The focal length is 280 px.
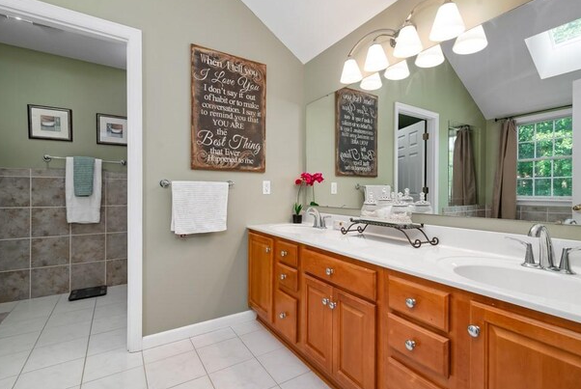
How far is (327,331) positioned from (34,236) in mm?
3099

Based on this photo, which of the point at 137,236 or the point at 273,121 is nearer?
the point at 137,236

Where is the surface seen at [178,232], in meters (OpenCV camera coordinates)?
(-0.80, 0.27, 2.01)

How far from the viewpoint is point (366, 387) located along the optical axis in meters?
1.25

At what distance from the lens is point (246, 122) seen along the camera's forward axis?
231cm

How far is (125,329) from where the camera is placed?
2.25 metres

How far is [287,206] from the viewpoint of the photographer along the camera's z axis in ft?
8.43

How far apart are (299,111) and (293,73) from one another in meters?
0.35

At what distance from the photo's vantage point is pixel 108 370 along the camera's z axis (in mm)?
1740

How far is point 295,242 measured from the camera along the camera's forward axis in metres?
1.76

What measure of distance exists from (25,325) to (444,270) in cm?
310

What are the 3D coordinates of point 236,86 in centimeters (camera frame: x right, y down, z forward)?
(-43, -88, 227)

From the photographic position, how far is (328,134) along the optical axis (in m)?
2.44

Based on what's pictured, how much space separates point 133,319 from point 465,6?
2.80 meters

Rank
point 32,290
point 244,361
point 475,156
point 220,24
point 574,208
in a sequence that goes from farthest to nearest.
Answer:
point 32,290, point 220,24, point 244,361, point 475,156, point 574,208

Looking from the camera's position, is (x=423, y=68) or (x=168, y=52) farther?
(x=168, y=52)

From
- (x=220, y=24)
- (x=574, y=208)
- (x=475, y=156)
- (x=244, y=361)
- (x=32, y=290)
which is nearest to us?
(x=574, y=208)

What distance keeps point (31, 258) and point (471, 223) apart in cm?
384

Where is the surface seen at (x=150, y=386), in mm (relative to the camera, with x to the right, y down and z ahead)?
(-791, 1085, 1591)

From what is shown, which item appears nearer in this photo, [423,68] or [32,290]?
[423,68]

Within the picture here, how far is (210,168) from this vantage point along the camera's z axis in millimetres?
2188

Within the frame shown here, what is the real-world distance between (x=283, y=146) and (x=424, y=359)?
1.93 metres

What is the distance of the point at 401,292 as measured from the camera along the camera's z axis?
109 cm
